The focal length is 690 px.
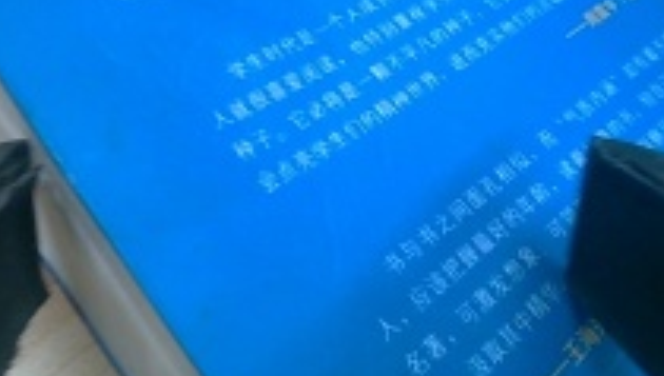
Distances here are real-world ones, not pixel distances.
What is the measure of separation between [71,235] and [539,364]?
60 mm

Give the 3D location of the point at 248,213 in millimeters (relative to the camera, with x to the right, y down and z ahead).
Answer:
(-11, 3, 90)

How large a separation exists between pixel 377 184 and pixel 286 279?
27 millimetres

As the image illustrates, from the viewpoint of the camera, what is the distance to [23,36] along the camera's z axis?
9.1cm

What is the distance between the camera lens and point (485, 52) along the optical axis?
0.124 m

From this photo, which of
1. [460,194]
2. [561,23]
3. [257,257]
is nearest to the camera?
[257,257]

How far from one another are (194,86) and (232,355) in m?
0.041

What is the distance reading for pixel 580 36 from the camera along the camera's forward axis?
135 millimetres

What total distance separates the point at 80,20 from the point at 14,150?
0.025 metres

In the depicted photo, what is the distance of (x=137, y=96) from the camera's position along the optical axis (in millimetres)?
92

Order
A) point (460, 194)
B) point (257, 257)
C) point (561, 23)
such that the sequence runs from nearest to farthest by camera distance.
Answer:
point (257, 257) → point (460, 194) → point (561, 23)

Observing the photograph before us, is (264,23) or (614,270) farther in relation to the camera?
(264,23)

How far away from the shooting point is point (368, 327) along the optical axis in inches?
3.38

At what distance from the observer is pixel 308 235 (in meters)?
0.093

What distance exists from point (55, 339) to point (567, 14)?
145 mm

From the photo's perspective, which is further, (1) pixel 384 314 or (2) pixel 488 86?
(2) pixel 488 86

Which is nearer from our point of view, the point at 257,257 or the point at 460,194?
the point at 257,257

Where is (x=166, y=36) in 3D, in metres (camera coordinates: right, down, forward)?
(-0.025, -0.023, 0.100)

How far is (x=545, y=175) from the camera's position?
0.347 feet

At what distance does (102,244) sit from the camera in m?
0.083

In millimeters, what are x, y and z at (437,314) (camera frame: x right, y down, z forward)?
(14, 17, 98)

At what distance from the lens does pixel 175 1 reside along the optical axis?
104mm
